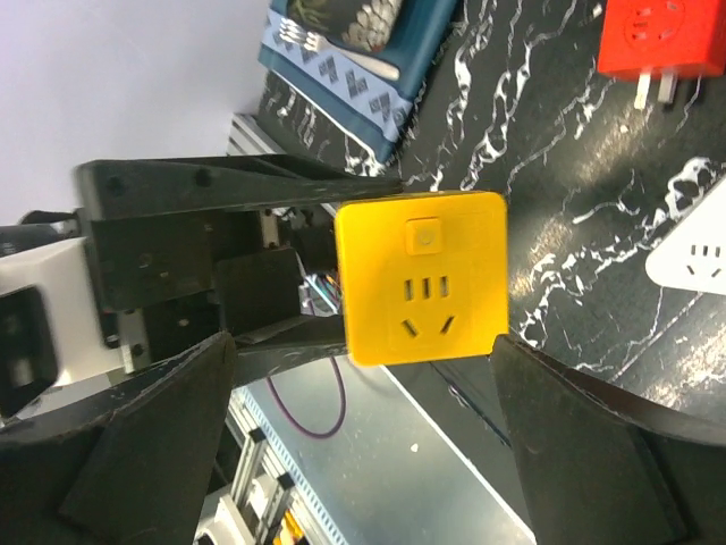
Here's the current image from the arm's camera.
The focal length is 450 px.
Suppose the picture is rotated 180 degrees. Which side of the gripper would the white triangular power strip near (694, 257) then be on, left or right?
left
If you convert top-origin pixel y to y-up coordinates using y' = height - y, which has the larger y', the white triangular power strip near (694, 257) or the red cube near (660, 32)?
the red cube
